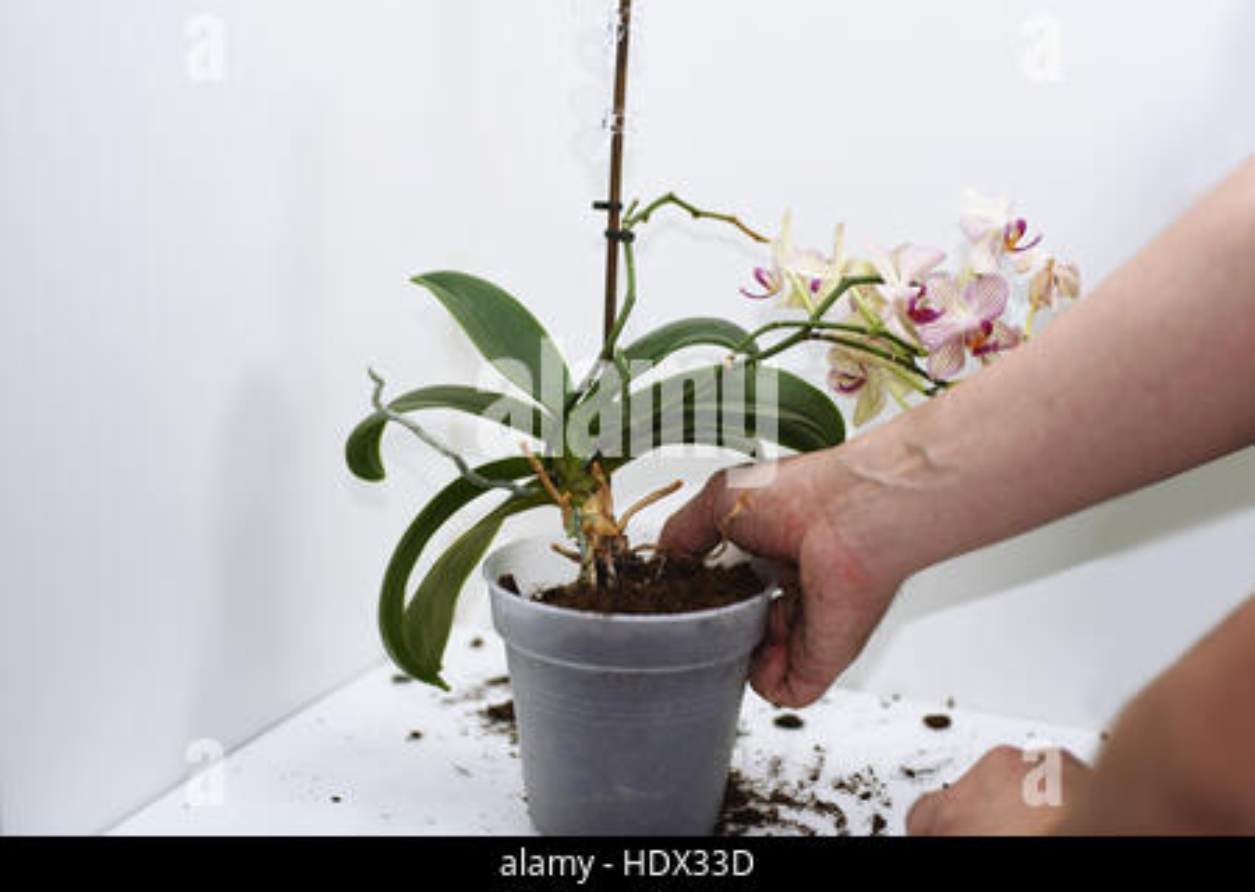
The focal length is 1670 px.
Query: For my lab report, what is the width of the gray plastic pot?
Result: 12.7 cm
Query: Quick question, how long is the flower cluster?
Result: 14.5 cm
